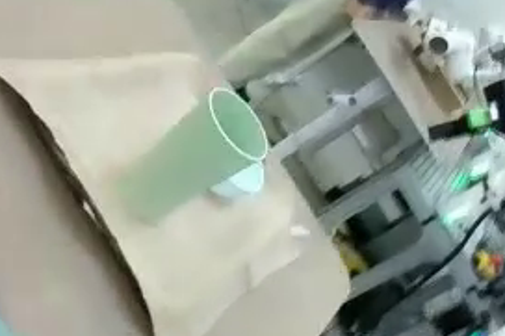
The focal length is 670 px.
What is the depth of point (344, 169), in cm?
353.0
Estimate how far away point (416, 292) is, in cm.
244.2
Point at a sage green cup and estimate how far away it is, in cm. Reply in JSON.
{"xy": [220, 138], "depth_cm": 66.2}
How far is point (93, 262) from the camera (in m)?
0.671
